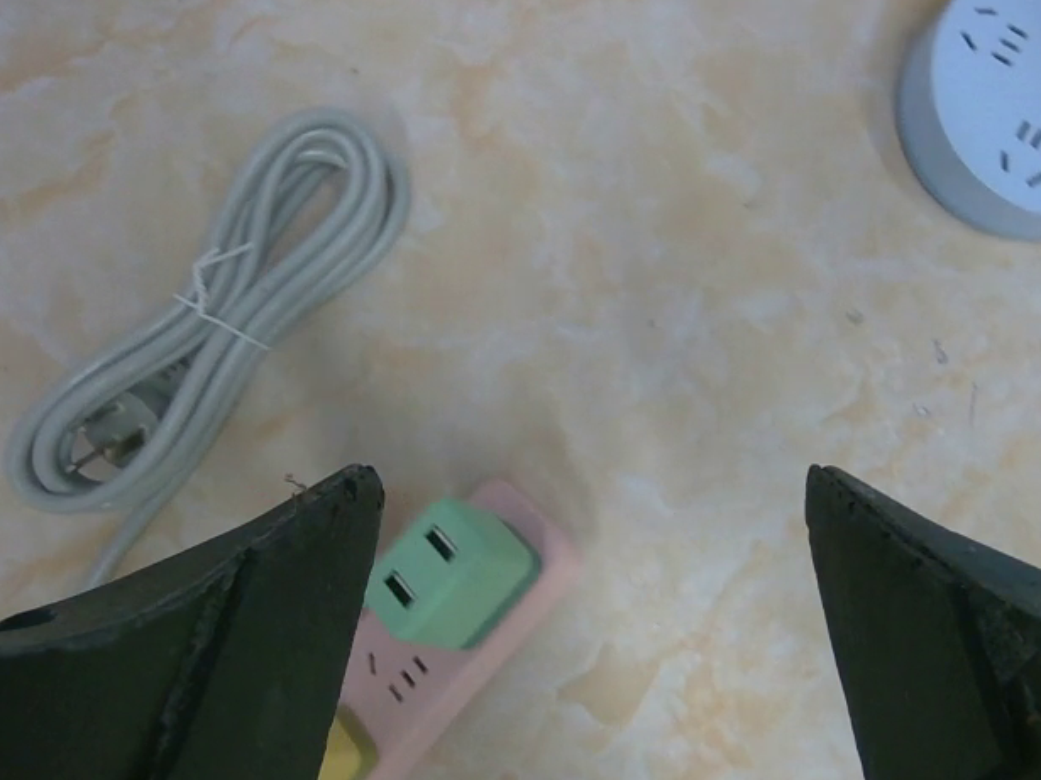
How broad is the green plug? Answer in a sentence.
The true width of the green plug is 4.6 cm.
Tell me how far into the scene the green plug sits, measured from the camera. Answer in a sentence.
The camera's distance to the green plug comes out to 21.0 cm.
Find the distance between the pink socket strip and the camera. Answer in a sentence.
Seen from the camera, the pink socket strip lies at a depth of 25.1 cm.
